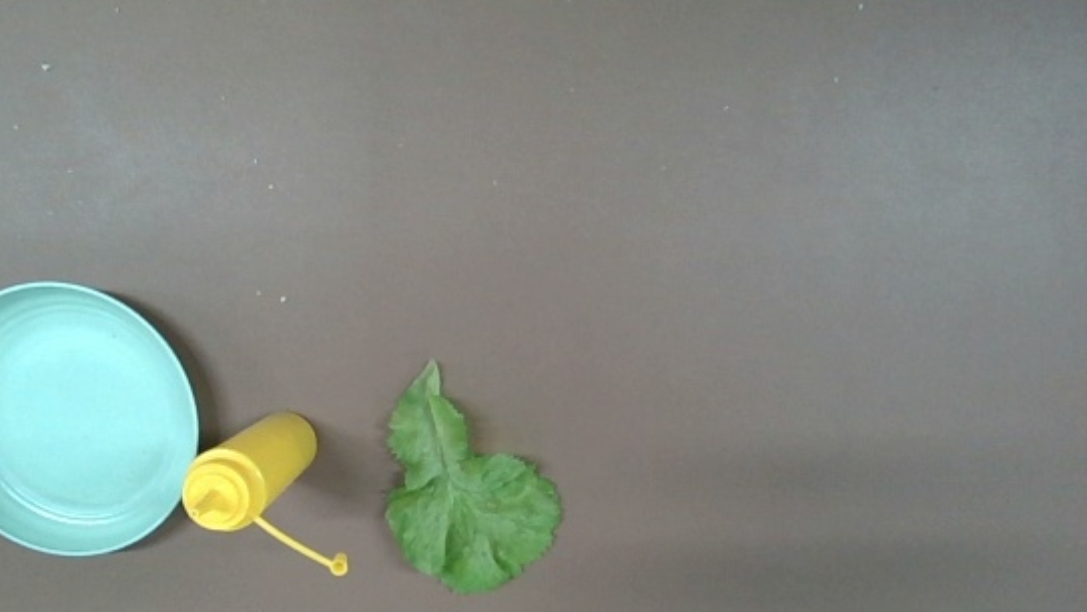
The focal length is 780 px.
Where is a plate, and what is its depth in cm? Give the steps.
Position in the image: (59, 402)
Opposite edges: (62, 283), (62, 554)
Span in the image = 554 - 283 = 271 px
True span ~ 19.8 cm
Distance from the camera = focal length * true span / span in the image = 780 * 19.8 / 271 = 57.0 cm
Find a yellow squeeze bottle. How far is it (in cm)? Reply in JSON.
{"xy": [237, 476], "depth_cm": 42.0}
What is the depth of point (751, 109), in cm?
51.0
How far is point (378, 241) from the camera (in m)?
0.538
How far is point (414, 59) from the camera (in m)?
0.514
